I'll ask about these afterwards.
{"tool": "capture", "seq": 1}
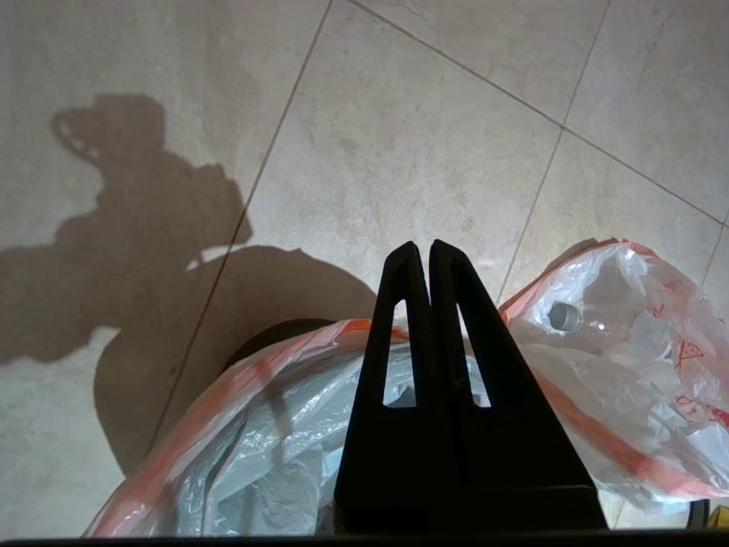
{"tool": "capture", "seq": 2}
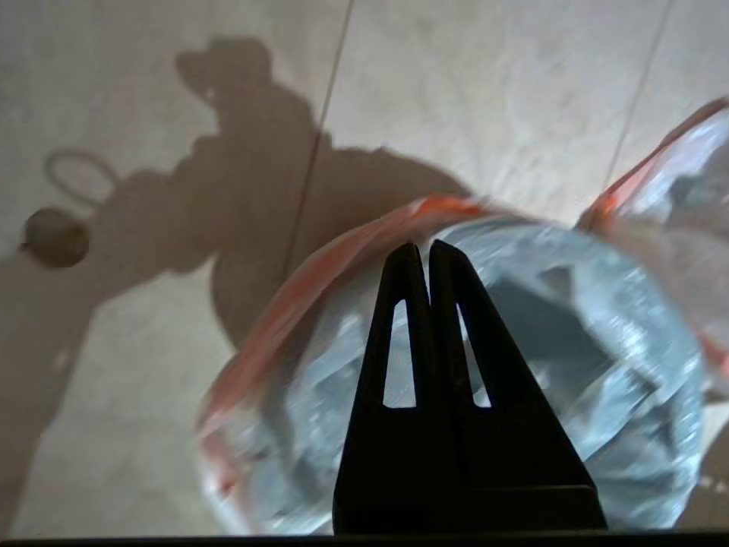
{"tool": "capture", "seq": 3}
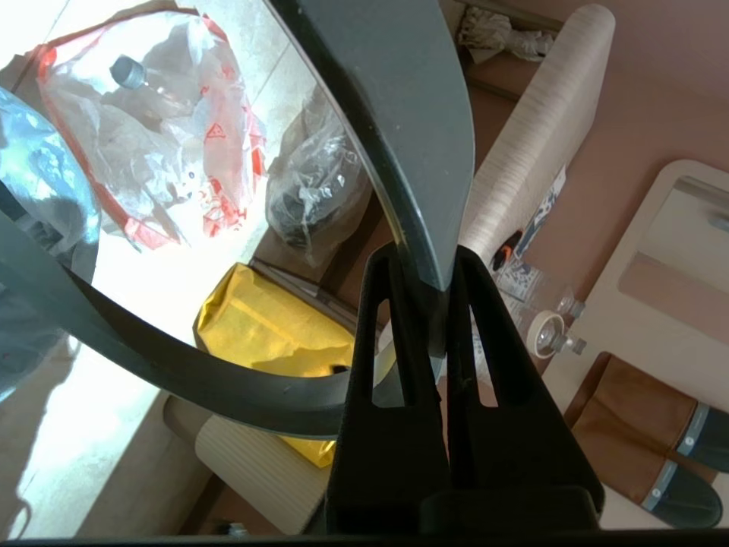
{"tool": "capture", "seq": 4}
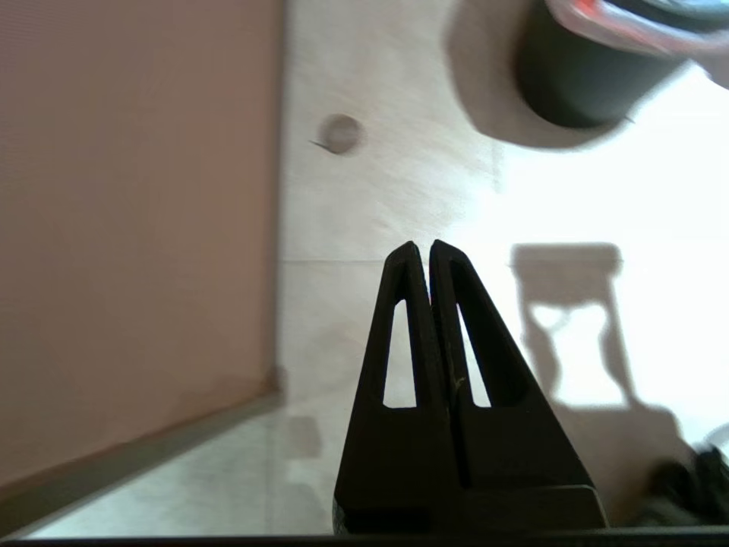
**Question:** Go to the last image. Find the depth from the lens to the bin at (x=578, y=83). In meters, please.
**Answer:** Roughly 0.566 m from the viewpoint.

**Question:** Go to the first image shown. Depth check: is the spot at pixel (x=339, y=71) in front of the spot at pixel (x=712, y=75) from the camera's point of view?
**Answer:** yes

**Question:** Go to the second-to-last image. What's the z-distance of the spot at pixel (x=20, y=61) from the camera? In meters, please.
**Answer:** About 0.497 m.

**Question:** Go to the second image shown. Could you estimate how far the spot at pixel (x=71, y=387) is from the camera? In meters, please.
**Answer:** That's 0.542 m.

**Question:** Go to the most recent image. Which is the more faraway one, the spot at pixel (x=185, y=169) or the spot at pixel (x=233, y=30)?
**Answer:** the spot at pixel (x=233, y=30)

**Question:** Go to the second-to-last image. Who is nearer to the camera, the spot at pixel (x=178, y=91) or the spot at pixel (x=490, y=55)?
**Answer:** the spot at pixel (x=178, y=91)

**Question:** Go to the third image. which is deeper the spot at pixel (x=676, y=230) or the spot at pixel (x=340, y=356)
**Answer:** The spot at pixel (x=676, y=230) is farther.

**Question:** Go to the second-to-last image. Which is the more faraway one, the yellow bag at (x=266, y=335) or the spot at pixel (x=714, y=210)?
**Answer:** That's the spot at pixel (x=714, y=210).

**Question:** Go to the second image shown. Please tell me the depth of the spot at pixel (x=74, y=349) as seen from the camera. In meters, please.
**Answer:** 0.533 m.

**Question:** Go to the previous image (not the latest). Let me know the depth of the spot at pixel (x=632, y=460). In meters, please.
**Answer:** Close to 0.889 m.

